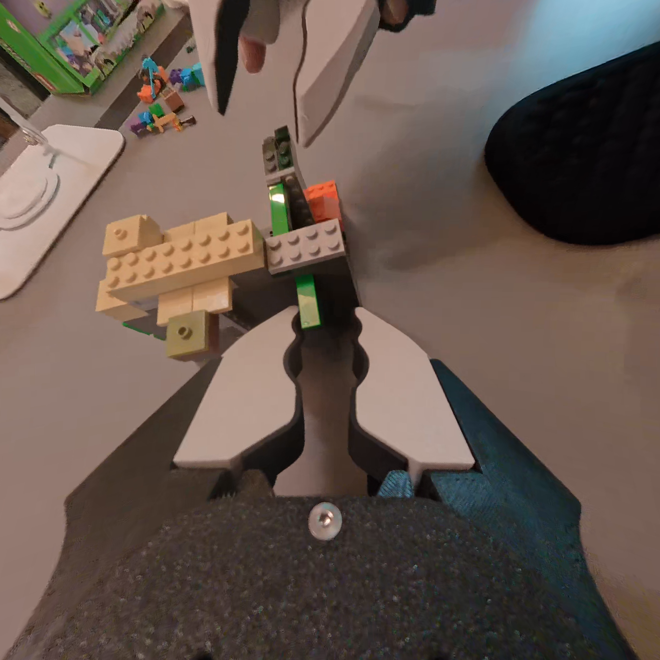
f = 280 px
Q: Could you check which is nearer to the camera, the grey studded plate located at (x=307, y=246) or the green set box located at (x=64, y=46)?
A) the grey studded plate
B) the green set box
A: A)
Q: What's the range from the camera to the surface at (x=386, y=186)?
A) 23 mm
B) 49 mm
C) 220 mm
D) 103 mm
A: C)
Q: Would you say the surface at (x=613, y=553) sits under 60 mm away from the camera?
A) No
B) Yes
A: A)
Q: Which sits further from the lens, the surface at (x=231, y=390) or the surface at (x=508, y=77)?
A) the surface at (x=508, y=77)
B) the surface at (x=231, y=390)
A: A)
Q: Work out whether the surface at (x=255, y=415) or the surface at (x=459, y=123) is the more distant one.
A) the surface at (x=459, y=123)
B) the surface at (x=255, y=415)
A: A)
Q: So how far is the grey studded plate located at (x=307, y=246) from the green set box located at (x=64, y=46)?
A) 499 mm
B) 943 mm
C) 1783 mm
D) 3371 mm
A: A)
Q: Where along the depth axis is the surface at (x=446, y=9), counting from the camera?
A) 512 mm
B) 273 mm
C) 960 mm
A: B)
